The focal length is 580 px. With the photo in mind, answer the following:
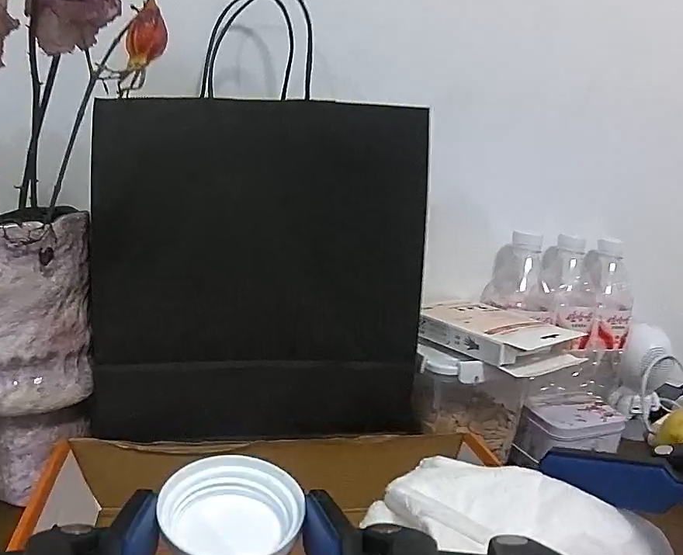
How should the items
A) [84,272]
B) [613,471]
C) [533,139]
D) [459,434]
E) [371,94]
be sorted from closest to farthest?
1. [613,471]
2. [84,272]
3. [459,434]
4. [371,94]
5. [533,139]

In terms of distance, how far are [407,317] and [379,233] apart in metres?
0.07

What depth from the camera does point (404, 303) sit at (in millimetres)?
448

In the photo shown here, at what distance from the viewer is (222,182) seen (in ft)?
1.34

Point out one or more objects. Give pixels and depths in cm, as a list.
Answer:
- ribbed round white cap [231,528]: 13.7 cm

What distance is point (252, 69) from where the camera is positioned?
19.74 inches

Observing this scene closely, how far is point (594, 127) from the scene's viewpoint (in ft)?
2.00

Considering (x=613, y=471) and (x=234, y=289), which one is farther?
(x=234, y=289)

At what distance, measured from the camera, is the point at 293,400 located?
1.459 feet

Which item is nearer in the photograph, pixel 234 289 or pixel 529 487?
pixel 529 487

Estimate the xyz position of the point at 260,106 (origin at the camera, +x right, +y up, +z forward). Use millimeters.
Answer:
(-55, 126, 409)

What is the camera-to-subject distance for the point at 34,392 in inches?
14.71

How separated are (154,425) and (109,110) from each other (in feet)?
0.79

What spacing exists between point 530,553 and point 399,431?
385 mm

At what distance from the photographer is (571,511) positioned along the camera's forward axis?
161 mm

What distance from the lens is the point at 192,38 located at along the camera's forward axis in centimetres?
48.0

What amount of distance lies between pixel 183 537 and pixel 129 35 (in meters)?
0.25

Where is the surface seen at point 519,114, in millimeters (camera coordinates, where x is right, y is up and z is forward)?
(193, 175, 581)
